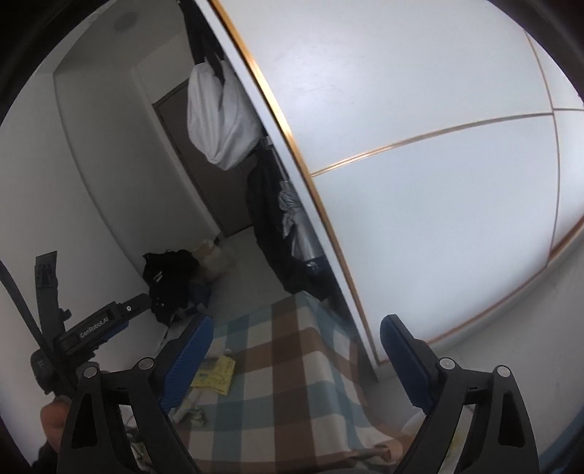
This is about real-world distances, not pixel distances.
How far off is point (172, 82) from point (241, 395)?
9.740ft

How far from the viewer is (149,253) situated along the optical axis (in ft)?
4.690

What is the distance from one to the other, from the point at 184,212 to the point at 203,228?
35.4 cm

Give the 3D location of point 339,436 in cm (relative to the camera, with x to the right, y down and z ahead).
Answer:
(5.8, 25.2, 23.0)

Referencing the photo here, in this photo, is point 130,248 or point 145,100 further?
point 145,100

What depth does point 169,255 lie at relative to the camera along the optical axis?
59.18 inches

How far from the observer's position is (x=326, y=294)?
64.4 cm

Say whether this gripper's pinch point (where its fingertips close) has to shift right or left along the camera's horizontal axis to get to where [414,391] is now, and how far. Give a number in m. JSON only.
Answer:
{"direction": "right", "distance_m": 0.045}

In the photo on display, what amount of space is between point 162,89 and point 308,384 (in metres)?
3.054

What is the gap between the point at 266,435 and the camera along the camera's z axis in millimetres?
268

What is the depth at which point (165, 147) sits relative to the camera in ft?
7.049

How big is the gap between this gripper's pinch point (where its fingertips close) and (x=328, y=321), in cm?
41.9

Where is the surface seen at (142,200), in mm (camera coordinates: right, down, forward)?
(-1361, -463, 1588)

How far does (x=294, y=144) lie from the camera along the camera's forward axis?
0.299 meters

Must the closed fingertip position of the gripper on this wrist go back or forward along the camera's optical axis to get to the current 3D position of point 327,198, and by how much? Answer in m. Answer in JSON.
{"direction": "forward", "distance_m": 0.214}

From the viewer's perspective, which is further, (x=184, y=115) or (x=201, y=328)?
(x=184, y=115)

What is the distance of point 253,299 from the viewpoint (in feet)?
4.605

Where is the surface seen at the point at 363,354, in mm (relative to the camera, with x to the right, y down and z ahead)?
(240, 367, 734)

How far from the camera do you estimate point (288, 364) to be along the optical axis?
37.9 centimetres

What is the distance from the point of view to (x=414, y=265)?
41.2 cm

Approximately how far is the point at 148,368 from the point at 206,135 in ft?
1.823

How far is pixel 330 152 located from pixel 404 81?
0.590 ft

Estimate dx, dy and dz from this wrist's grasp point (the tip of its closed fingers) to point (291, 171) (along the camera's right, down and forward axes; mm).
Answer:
(-10, -157, 187)

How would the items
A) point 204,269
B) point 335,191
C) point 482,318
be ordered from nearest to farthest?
point 335,191
point 482,318
point 204,269

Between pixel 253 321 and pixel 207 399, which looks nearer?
pixel 207 399

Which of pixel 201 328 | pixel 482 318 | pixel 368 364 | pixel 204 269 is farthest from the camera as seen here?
pixel 204 269

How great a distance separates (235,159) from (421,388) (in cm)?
53.4
